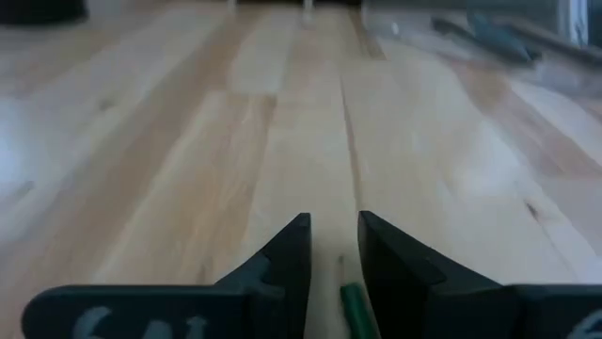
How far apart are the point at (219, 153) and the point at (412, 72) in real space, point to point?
My estimate is 0.197 meters.
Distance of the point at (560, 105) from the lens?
0.243 meters from the camera.
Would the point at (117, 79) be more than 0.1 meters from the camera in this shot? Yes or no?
Yes.
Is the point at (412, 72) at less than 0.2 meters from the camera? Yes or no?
No.
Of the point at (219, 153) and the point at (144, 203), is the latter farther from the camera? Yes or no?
No.
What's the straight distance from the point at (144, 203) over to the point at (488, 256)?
About 0.147 meters, straight-line.
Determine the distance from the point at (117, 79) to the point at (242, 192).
About 0.156 meters, straight-line.
